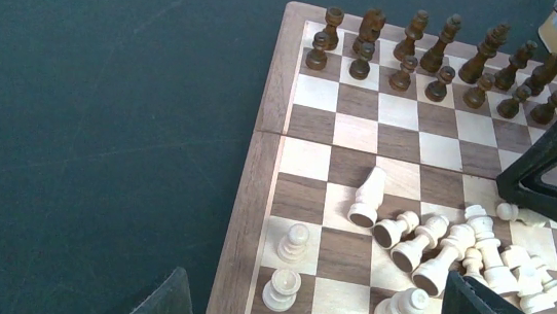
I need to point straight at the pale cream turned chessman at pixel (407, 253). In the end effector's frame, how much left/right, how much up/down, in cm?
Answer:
It's 4.8 centimetres right and 7.0 centimetres down in the gripper's frame.
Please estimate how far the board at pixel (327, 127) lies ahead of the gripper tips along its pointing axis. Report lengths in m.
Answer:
Approximately 0.184 metres.
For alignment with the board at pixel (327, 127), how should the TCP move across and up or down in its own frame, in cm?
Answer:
To line the gripper up with the board at pixel (327, 127) in its own frame, it should move 0.4 centimetres right and 2.8 centimetres down.
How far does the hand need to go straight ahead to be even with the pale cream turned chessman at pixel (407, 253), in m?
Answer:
0.103 metres more.
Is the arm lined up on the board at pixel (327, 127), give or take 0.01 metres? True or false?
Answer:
false
